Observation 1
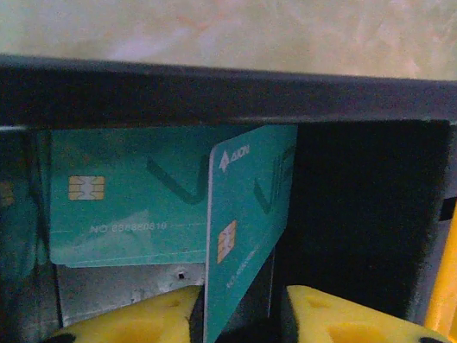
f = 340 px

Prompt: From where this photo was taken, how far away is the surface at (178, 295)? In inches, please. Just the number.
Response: 3.2

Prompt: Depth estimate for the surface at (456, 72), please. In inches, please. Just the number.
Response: 7.7

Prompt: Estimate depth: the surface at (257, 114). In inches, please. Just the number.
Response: 2.4

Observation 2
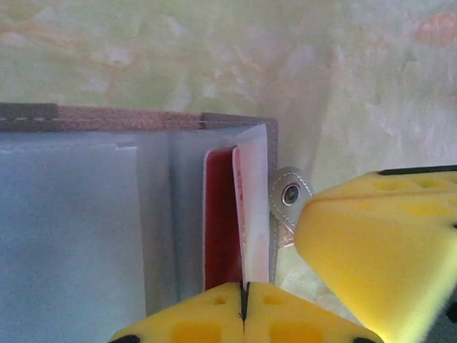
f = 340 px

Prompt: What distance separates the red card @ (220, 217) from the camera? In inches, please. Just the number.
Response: 4.4

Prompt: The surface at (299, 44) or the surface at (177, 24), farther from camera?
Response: surface at (299, 44)

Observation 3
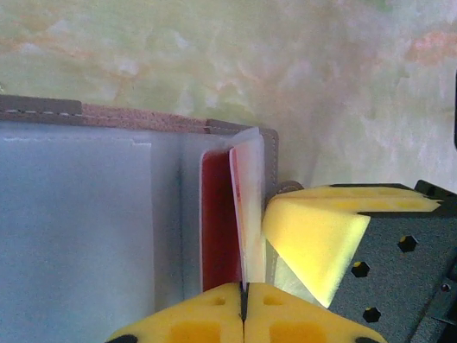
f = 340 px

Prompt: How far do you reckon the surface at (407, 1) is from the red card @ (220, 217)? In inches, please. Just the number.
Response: 9.5

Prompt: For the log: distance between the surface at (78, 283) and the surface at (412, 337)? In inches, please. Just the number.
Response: 4.5

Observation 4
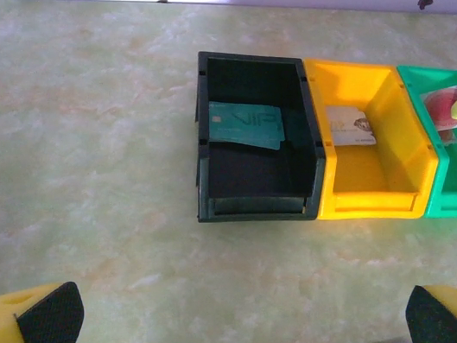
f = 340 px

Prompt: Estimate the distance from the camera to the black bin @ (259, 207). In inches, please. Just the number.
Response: 13.0

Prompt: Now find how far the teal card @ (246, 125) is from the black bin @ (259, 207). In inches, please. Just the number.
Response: 4.9

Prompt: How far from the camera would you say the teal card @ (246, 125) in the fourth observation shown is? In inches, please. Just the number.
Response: 16.3

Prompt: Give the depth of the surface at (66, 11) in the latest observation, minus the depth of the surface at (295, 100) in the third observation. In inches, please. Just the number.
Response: 13.2

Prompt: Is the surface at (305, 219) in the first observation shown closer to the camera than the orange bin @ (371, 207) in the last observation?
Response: yes

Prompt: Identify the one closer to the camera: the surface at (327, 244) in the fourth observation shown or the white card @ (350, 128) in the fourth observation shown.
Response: surface at (327, 244) in the fourth observation shown

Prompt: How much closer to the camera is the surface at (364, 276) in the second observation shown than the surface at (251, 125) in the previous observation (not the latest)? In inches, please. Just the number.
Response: 2.6

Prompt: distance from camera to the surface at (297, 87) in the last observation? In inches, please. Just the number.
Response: 14.8

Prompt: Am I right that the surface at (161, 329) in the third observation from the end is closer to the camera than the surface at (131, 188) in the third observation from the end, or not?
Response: yes

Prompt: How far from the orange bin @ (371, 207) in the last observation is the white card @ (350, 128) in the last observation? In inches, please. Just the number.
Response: 5.0

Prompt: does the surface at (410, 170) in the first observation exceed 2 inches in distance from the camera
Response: yes

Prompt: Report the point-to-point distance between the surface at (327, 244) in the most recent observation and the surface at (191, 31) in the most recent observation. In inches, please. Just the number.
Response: 14.4

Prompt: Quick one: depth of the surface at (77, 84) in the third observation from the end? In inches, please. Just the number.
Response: 3.8

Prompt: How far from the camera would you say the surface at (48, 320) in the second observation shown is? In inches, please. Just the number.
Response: 3.7

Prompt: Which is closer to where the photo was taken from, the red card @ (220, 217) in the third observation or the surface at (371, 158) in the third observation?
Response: red card @ (220, 217) in the third observation

